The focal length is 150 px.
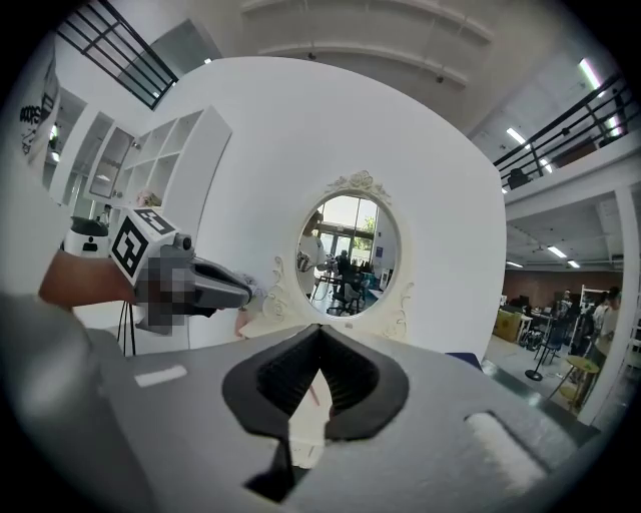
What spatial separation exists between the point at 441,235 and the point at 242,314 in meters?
0.97

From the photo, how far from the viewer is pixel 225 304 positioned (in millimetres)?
165

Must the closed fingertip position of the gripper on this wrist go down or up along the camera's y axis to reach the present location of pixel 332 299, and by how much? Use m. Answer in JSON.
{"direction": "down", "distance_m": 0.144}

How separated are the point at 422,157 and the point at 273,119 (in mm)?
844

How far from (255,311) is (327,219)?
521 millimetres

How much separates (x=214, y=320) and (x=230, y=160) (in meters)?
0.89

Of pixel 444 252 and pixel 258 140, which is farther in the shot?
pixel 258 140

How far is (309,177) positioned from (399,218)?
0.43 m

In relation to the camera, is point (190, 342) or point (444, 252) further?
point (190, 342)

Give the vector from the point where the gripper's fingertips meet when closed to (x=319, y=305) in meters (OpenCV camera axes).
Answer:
(0.006, 0.171, 0.531)

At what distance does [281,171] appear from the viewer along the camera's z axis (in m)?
0.66

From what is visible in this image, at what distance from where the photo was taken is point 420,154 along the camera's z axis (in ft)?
2.00

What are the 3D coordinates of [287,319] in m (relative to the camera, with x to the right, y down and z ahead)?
(-0.140, 0.285, 0.619)

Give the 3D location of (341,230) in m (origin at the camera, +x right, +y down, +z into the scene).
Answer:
(0.090, -0.098, 0.644)

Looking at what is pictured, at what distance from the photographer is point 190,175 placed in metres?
0.57

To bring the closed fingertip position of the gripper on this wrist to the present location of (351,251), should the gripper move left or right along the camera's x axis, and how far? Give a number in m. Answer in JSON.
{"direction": "right", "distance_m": 0.139}

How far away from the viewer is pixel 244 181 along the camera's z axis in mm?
684

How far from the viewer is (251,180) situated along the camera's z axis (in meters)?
0.68

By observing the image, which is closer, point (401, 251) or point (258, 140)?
point (401, 251)

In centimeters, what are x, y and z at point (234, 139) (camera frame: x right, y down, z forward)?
(-51.6, -69.0, 71.5)

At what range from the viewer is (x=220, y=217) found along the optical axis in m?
0.69

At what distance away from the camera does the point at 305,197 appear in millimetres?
630

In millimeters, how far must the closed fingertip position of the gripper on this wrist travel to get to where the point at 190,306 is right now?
156

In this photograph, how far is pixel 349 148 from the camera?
63.7cm

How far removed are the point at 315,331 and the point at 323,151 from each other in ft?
2.54
